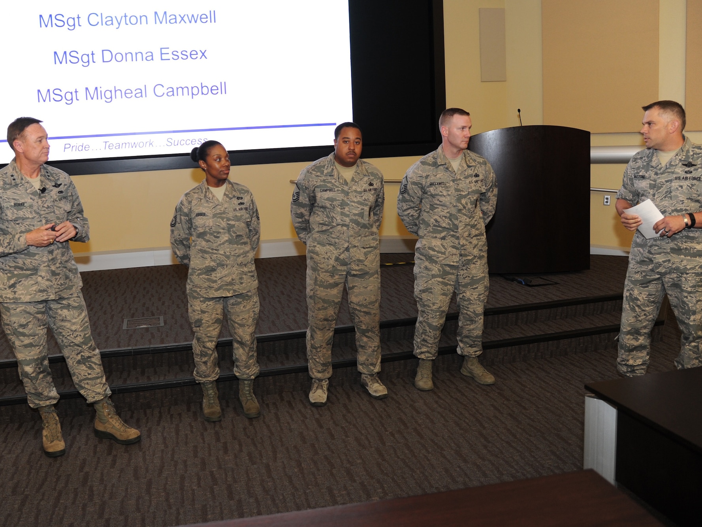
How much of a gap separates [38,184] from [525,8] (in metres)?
5.45

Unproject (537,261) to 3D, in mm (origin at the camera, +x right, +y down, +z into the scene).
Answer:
(1583, -20, 5325)

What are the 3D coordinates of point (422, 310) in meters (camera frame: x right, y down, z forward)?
(0.43, 0.28, 3.72)

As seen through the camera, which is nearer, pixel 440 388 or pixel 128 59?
pixel 440 388

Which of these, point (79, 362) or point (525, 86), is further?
point (525, 86)

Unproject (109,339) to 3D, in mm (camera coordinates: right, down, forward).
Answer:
(-1572, 497, 4106)

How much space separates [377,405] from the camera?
11.8 ft

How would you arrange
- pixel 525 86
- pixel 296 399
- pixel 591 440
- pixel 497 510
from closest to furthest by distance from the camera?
pixel 497 510 < pixel 591 440 < pixel 296 399 < pixel 525 86

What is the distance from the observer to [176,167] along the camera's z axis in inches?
240

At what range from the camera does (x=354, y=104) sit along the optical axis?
6.36 metres

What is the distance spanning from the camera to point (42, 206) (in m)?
3.02

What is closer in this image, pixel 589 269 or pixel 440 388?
pixel 440 388

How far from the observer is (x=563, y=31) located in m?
6.33

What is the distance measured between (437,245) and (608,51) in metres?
3.66

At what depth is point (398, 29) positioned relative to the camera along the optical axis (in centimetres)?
640

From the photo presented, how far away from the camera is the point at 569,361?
13.7 feet

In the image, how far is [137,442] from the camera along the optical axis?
327 centimetres

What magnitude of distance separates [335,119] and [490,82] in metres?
1.83

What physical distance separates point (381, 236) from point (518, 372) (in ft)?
9.58

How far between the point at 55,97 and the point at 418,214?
152 inches

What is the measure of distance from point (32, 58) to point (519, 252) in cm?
463

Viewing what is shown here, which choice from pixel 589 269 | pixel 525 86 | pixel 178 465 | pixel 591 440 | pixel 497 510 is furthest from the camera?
pixel 525 86

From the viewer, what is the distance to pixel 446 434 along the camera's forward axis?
321 cm
